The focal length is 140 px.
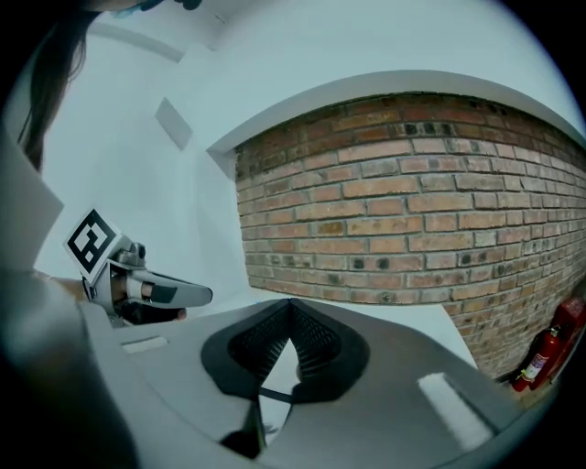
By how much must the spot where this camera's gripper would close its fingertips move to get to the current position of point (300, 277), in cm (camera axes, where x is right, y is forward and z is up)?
(4.1, 40.7, -12.3)

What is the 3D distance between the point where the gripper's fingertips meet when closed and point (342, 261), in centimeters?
37.6

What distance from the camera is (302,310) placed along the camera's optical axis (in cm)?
9.1

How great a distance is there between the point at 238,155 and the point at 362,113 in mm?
559

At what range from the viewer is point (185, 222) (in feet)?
1.425

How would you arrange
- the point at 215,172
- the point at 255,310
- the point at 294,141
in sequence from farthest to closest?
the point at 215,172
the point at 294,141
the point at 255,310

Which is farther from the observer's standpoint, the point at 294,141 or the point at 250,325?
the point at 294,141

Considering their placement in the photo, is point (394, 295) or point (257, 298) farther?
point (257, 298)

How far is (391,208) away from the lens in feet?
1.161

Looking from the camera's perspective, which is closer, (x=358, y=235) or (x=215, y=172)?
(x=358, y=235)

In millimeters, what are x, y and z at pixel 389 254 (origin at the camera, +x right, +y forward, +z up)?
(299, 367, -70)

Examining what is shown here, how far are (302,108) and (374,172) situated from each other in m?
0.304

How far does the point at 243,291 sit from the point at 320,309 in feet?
2.012

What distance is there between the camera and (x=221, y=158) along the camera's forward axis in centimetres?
55.1

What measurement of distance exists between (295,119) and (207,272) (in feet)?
2.299

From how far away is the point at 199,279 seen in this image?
0.456 metres

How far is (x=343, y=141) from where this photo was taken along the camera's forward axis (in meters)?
0.390

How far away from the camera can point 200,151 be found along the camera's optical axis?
18.53 inches

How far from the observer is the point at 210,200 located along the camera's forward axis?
51.6 centimetres

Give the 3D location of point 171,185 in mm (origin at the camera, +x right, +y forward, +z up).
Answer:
(-446, 398, 171)

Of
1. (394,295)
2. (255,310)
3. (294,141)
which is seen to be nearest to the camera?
(255,310)

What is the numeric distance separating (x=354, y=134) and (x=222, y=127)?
1.571 feet

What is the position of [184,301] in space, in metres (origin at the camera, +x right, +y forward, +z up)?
(-0.125, 0.125, -0.082)

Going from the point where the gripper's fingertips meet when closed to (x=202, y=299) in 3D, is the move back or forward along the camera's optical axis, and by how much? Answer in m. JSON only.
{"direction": "forward", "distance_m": 0.036}

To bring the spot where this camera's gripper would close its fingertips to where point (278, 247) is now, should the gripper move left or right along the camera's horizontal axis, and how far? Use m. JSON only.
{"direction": "left", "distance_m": 0.046}

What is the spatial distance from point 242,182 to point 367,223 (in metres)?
0.552

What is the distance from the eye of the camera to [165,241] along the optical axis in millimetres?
373
